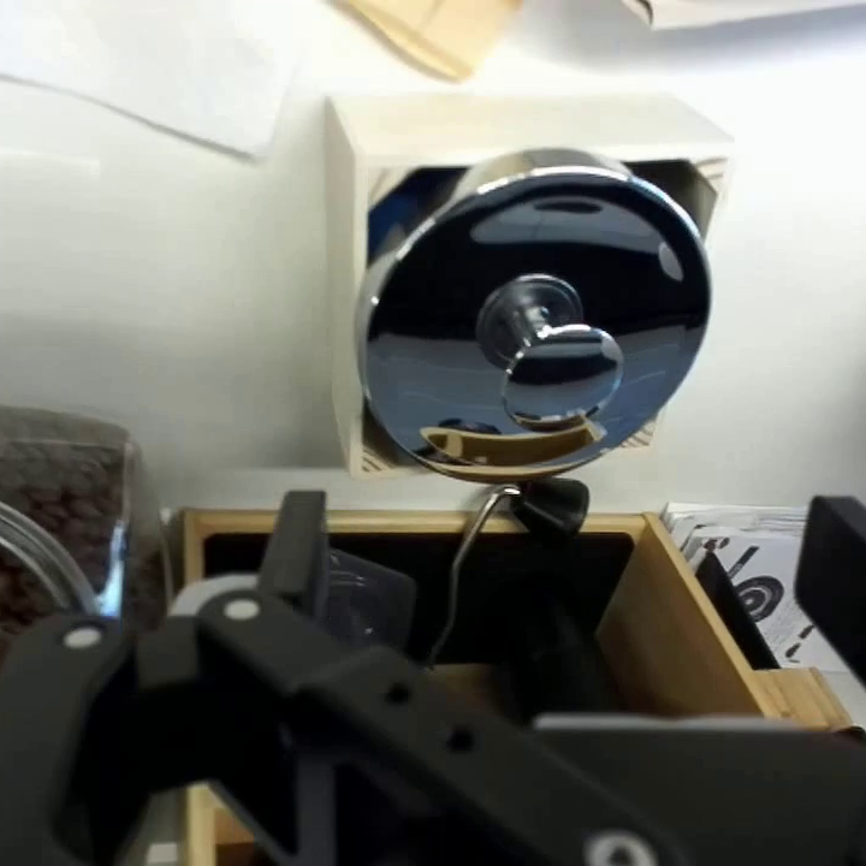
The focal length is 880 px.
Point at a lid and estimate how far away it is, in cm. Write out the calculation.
Position in the image: (535, 302)
Edges: (403, 448), (664, 194)
Size in pixels = √((664 − 403)² + (448 − 194)²) = 364 px
Physical size ≈ 12.5 cm
Distance = focal length × physical size / size in pixels = 880 × 12.5 / 364 = 30.2 cm
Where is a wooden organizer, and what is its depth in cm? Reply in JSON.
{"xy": [684, 675], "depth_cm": 44.6}
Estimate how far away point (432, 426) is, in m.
0.324
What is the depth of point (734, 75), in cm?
34.3
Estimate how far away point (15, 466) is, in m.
0.293
